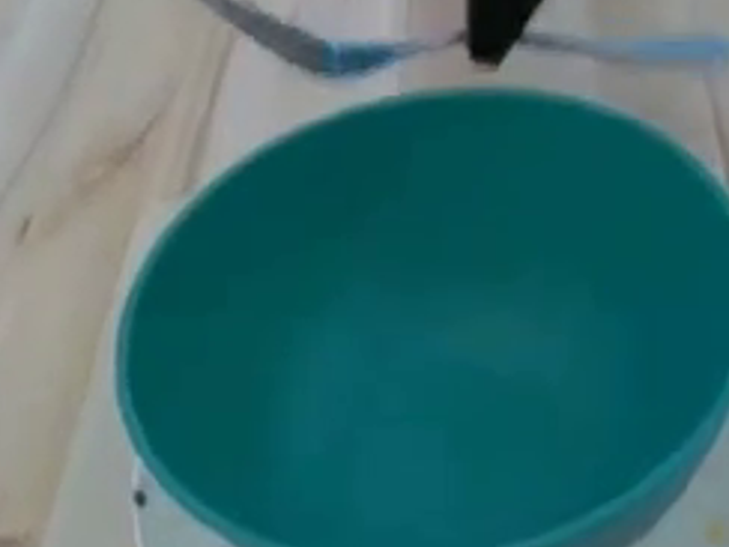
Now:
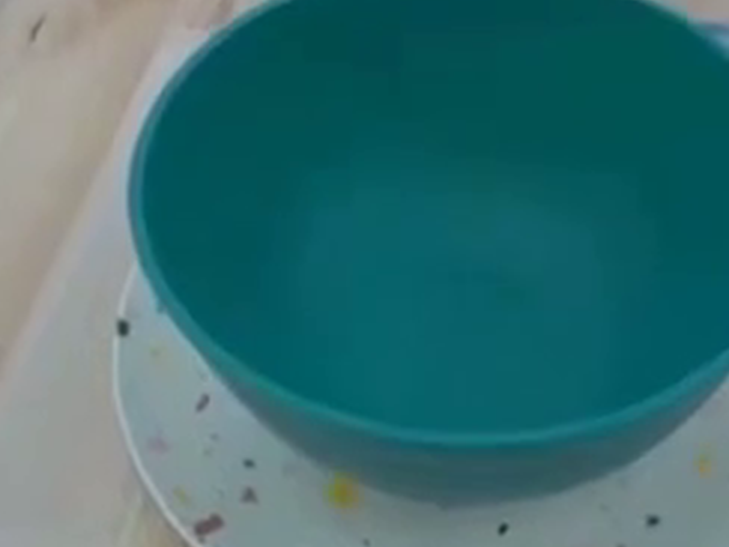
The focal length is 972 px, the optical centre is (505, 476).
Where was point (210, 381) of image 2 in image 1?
[222, 541]
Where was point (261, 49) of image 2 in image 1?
[221, 222]
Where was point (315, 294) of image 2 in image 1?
[313, 433]
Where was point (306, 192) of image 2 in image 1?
[287, 340]
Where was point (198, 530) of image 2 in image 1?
out of view
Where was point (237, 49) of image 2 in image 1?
[198, 227]
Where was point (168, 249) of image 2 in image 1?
[162, 429]
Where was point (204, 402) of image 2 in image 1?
out of view
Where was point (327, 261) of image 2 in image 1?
[319, 399]
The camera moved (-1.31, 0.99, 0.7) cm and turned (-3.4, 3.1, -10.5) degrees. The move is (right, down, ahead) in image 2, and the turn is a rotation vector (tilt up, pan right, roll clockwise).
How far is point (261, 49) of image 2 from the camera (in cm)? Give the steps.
In image 1: (221, 222)
Lens distortion: small
Without the rotation = (221, 222) rotated by (3.4, -3.1, 10.5) degrees = (216, 100)
Shift in y = 100 - 49 = 51 px
Pixels from centre = 100 - 476 = -376 px
Depth = (focal length * move down - pixels from centre * move ahead) / shift = (972 * 0.99 - (-376) * 0.7) / 51 = (962.28 - (-263.2)) / 51 = 1225.48 / 51 = 24.0 cm
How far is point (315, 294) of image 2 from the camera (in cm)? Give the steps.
In image 1: (313, 433)
Lens distortion: small
Without the rotation = (313, 433) rotated by (3.4, -3.1, 10.5) degrees = (273, 335)
Shift in x = 273 - 315 = -42 px
Pixels from centre = 273 - 505 = -232 px
Depth = (focal length * move right - pixels from centre * move ahead) / shift = (972 * (-1.31) - (-232) * 0.7) / (-42) = (-1273.32 - (-162.4)) / (-42) = -1110.92 / (-42) = 26.5 cm
